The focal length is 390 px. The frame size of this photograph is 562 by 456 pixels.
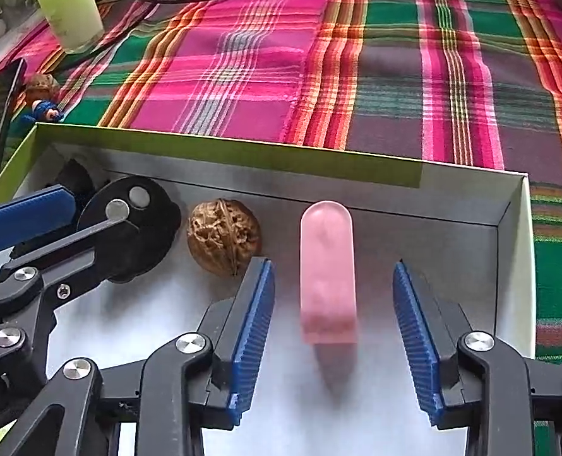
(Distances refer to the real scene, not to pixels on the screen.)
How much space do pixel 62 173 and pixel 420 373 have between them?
0.181 m

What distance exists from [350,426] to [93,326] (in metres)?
0.114

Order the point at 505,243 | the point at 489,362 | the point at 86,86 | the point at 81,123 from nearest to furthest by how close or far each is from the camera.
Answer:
1. the point at 489,362
2. the point at 505,243
3. the point at 81,123
4. the point at 86,86

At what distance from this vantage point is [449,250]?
0.462 feet

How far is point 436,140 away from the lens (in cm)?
17.0

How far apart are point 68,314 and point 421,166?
0.541 ft

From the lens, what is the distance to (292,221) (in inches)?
6.37

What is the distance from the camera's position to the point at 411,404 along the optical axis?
0.118 m

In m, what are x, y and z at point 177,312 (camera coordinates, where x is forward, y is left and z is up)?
(0.152, 0.042, -0.035)

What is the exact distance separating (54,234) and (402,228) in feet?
0.506

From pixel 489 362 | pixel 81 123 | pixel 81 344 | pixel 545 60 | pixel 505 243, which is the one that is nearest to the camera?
pixel 489 362

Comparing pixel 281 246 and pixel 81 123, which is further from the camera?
pixel 81 123

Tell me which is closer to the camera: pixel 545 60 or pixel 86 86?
pixel 545 60

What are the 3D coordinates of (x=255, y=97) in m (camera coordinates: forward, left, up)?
(0.208, 0.015, 0.072)

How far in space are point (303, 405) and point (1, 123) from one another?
290 millimetres

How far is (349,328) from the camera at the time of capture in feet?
0.391

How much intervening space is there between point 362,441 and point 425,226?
0.282 ft

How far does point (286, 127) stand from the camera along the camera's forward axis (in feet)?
0.628

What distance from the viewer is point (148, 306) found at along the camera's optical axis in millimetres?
156

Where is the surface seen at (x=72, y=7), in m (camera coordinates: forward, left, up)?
(0.257, 0.185, 0.176)

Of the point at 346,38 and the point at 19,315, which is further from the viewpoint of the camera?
the point at 346,38

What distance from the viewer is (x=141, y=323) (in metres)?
0.152

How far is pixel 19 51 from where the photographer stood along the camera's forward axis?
343 mm
